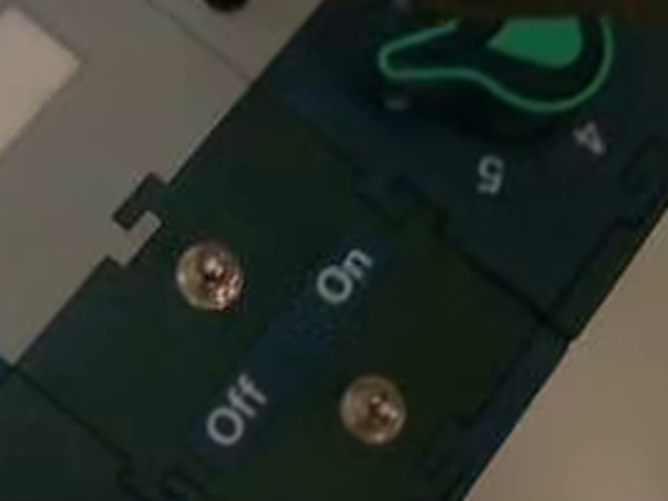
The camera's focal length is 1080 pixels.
Pixel 515,184 and pixel 182,393: which one is nearer to the camera? Tell me briefly.
That's pixel 182,393.

How far is it from pixel 296,462 over to pixel 473,217? I need it in cm. Tell me briefly.
Straight line: 8.2 centimetres.

How far off is pixel 545,296 from pixel 8,140? I need it in cm. Tell me briefly.
Estimated: 14.6 centimetres.

Could you estimate how far pixel 309,482 is from the camera? I need it in cm. Tell me briefly.
Maybe 26.8 centimetres.

What's the straight distance from pixel 182,393 over to pixel 515,184? I need it in cm. Tell me briefly.
Around 10.8 centimetres.

